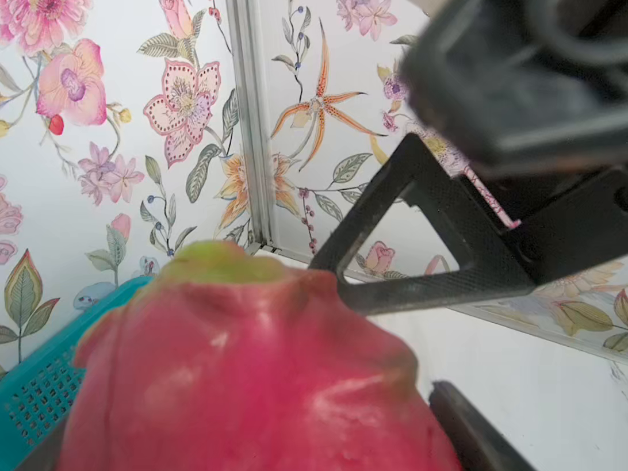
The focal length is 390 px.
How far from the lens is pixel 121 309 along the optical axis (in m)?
0.08

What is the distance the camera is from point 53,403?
0.47 m

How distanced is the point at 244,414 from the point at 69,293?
1.729ft

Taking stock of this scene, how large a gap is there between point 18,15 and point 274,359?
470mm

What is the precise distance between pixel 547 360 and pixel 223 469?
2.041ft

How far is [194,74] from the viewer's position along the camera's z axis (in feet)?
1.90

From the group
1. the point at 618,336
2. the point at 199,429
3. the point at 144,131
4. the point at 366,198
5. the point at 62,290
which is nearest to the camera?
the point at 199,429

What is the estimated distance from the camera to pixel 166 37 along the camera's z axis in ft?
1.68

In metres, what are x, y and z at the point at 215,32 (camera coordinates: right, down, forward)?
(-0.162, -0.313, 0.593)

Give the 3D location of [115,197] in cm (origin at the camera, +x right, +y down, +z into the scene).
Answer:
(-27.8, -5.0, 51.4)

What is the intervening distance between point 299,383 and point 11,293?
496mm

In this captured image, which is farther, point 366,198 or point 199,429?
point 366,198

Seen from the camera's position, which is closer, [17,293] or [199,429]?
[199,429]

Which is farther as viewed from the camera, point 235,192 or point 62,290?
point 235,192

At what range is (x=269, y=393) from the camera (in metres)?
0.07

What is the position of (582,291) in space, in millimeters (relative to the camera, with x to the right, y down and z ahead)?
(391, 72, 627)

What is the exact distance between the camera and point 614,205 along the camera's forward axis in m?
0.11

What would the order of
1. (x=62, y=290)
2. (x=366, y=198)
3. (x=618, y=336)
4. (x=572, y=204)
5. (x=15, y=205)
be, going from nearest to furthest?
(x=572, y=204) → (x=366, y=198) → (x=15, y=205) → (x=62, y=290) → (x=618, y=336)

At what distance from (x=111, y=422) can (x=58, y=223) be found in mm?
481

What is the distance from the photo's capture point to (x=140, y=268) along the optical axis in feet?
1.92

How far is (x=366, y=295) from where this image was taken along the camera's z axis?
136 millimetres

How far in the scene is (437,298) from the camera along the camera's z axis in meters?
0.14

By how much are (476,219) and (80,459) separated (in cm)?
13.9
